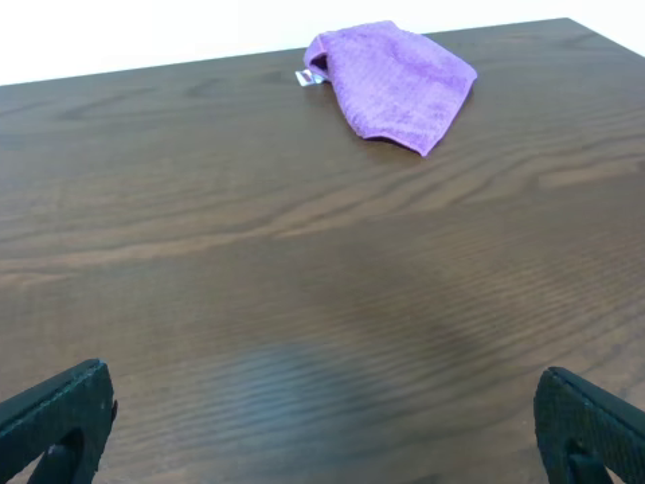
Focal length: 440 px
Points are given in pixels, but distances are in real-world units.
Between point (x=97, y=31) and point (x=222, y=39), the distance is 15.1 centimetres.
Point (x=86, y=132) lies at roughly 44.0 centimetres from the camera.
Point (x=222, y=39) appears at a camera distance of 56.8 centimetres.
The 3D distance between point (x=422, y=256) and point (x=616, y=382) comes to 13.3 centimetres.
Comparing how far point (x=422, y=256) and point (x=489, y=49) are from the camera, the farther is point (x=489, y=49).
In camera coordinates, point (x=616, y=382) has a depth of 24.0 centimetres.
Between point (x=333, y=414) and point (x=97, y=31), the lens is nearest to point (x=333, y=414).
